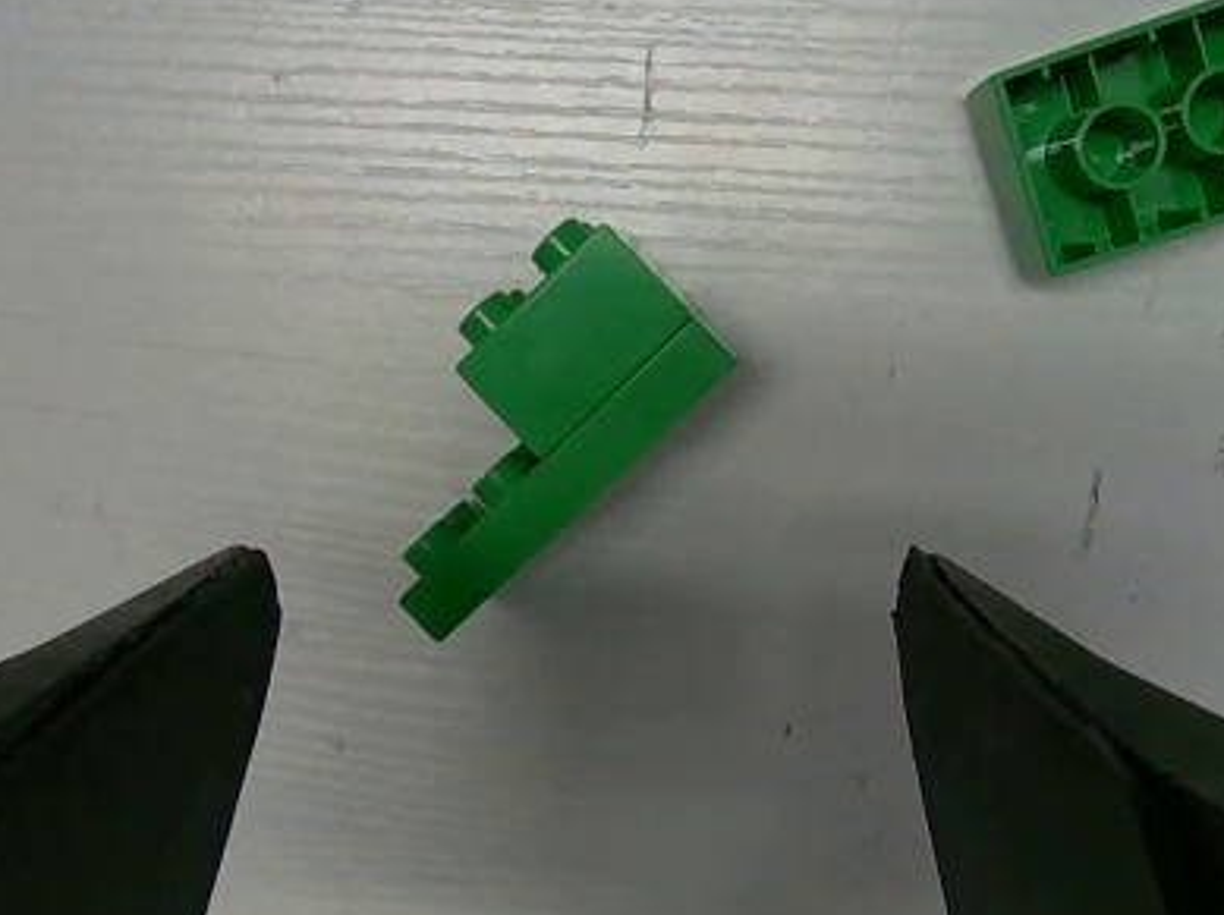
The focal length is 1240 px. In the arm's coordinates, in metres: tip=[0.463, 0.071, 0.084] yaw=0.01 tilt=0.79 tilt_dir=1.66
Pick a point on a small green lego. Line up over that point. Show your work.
Small green lego: at (589, 363)
Where the gripper would land: (631, 502)
Gap right in the image ≈ -0.004 m
Gap up in the image ≈ 0.025 m
Image right, in the arm's axes = (cos(yaw), sin(yaw)) = (cos(0.01), sin(0.01)) = (1.000, 0.010)
Image up, in the arm's axes = (-sin(yaw), cos(yaw)) = (-0.010, 1.000)
Move = gap right × image right + gap up × image up = -0.004 × (1.000, 0.010) + 0.025 × (-0.010, 1.000) = (-0.004, 0.025) m
Goal = tip + move = (0.463, 0.071) + (-0.004, 0.025) = (0.459, 0.096) m
Distance to move = √((-0.004)² + 0.025²) = 0.025 m
Lined up already (within 0.02 m)? 0.025 ≥ 0.02, so no
